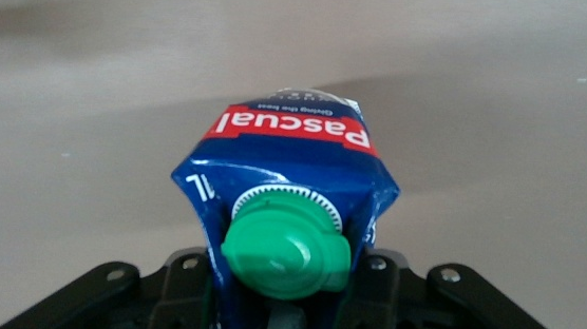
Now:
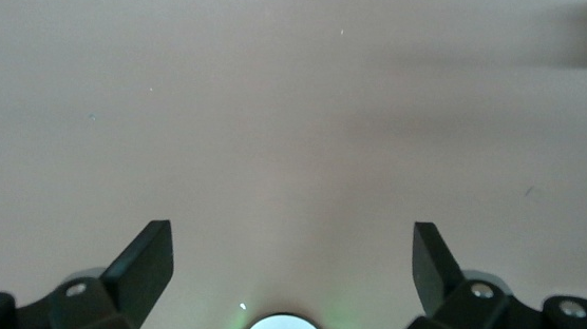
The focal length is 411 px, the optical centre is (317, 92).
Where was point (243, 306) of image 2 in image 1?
out of view
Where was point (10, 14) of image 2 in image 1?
out of view
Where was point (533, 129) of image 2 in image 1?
[556, 299]
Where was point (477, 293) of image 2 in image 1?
on the gripper
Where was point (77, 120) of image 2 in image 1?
out of view
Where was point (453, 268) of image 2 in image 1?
on the gripper
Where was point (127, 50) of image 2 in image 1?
out of view
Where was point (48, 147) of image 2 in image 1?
out of view
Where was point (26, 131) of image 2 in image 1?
out of view
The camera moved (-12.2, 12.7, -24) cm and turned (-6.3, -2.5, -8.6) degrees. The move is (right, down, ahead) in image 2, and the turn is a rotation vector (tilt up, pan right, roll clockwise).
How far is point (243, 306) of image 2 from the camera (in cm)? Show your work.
In image 1: out of view, so can't triangulate
Depth ≈ 70.5 cm
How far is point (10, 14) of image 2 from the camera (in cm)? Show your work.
In image 1: out of view, so can't triangulate
Depth ≈ 59.6 cm
